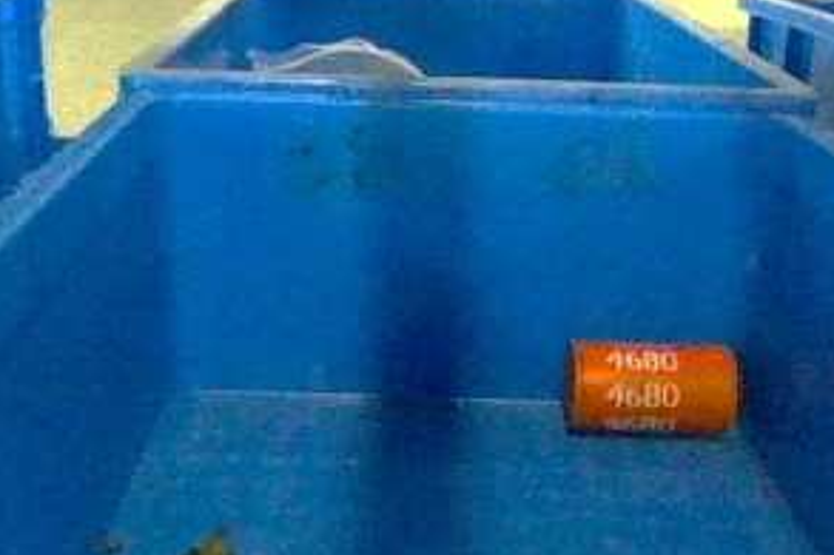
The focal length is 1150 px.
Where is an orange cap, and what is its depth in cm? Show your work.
Pixel: (627, 391)
Opposite edges: (567, 385), (738, 391)
Apparent span = sqrt((738 - 567)^2 + (391 - 385)^2) = 171 px
Actual span: about 8.3 cm
Distance from the camera = focal length * actual span / apparent span = 1150 * 8.3 / 171 = 55.8 cm
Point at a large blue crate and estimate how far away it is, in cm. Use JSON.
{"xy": [152, 314], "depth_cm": 54.6}
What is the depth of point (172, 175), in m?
0.561
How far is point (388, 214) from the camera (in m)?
0.567
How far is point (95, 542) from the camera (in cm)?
46.2
